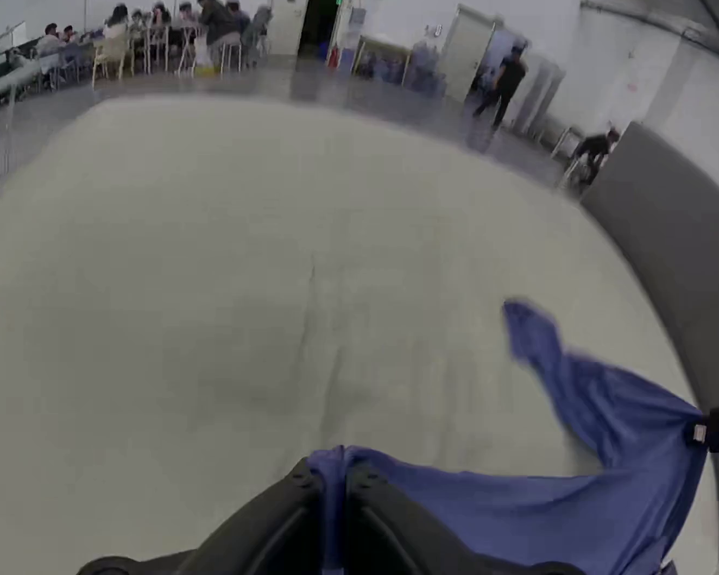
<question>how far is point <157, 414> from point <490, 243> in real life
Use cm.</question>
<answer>62 cm.</answer>
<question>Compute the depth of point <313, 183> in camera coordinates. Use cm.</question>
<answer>56 cm.</answer>
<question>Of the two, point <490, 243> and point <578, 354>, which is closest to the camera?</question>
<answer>Point <578, 354>.</answer>
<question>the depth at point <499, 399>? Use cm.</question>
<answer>34 cm.</answer>
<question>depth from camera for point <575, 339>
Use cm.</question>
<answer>48 cm.</answer>
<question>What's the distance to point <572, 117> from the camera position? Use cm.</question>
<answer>574 cm.</answer>
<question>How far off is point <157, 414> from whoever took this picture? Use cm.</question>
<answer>23 cm.</answer>
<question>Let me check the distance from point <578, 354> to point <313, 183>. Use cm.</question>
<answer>57 cm.</answer>
